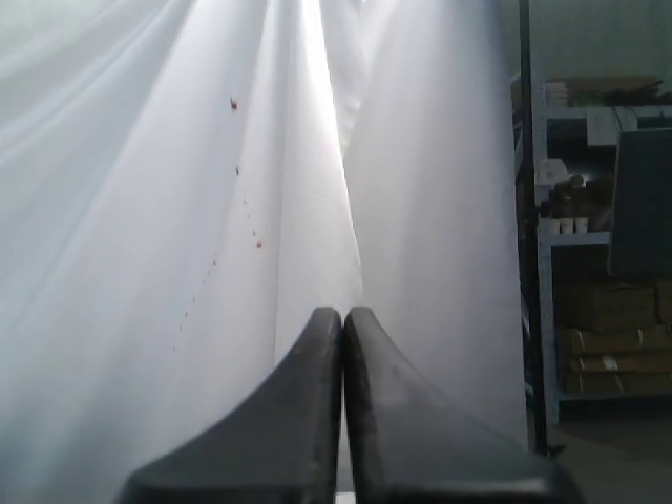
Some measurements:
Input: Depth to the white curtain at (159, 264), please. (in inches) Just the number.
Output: 33.1
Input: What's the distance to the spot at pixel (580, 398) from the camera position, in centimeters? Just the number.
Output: 244.5
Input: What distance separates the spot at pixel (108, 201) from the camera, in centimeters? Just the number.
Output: 84.0
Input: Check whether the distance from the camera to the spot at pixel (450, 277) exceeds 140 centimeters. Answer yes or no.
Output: No.
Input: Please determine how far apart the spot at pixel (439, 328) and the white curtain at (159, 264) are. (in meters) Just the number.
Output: 0.485
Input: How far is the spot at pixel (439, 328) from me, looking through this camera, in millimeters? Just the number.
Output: 903
